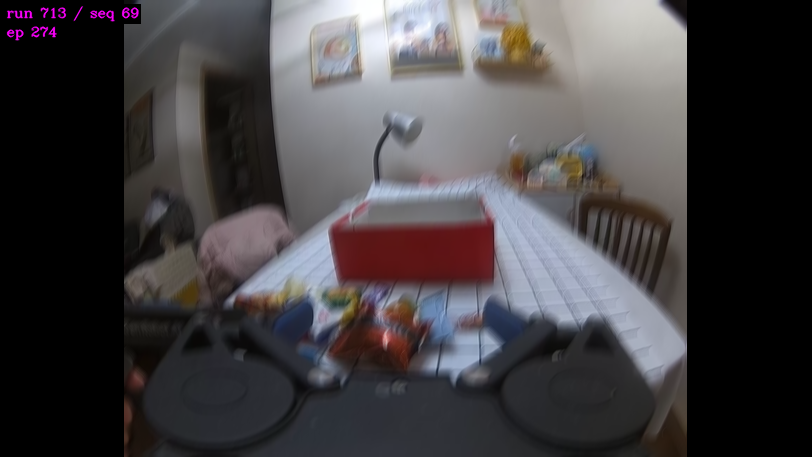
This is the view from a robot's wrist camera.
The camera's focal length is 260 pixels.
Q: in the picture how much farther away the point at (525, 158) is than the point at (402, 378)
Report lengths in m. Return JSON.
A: {"estimate_m": 1.15}
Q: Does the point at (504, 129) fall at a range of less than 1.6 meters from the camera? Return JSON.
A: {"estimate": true}
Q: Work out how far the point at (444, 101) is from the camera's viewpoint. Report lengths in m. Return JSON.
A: {"estimate_m": 1.24}
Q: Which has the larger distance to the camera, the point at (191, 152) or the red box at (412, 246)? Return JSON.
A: {"estimate": "point at (191, 152)"}
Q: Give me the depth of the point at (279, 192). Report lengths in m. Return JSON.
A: {"estimate_m": 2.79}
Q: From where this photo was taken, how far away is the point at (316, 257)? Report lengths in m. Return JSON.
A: {"estimate_m": 0.61}
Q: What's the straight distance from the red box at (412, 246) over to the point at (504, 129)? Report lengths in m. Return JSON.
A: {"estimate_m": 1.16}
